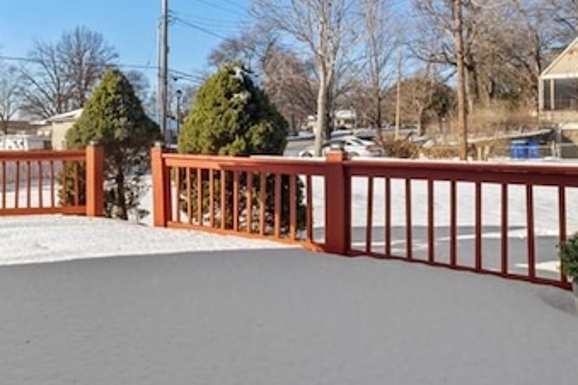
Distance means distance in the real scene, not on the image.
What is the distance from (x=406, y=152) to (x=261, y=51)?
54.7 ft

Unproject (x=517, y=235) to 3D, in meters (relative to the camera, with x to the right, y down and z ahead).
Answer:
(2.76, 0.50, 7.12)

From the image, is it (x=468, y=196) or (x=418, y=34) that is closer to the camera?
(x=468, y=196)

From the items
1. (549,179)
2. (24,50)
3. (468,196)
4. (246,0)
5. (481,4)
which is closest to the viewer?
(549,179)

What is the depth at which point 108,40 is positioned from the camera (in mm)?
35818

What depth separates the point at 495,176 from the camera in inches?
147

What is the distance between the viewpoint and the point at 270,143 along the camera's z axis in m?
5.71

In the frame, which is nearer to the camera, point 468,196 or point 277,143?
point 277,143

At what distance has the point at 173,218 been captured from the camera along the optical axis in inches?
211

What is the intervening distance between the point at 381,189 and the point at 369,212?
22.4ft

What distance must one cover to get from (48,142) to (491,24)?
73.5 feet

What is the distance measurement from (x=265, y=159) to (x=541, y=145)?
21.7m

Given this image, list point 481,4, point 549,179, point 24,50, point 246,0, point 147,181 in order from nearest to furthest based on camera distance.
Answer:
point 549,179 < point 147,181 < point 246,0 < point 481,4 < point 24,50

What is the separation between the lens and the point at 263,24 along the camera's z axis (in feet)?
66.8

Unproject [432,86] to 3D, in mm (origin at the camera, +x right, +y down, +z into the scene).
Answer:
(8019, -6210, 31045)

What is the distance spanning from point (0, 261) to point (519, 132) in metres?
25.5

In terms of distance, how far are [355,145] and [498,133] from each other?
6315 millimetres

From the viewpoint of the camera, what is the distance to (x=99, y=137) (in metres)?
6.16

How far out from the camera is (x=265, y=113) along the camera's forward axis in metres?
5.82

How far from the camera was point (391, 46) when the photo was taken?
27214 millimetres

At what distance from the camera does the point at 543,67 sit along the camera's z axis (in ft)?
95.5

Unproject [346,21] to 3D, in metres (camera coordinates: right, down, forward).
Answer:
(2.10, -6.40, 19.33)

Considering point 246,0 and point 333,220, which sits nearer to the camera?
point 333,220
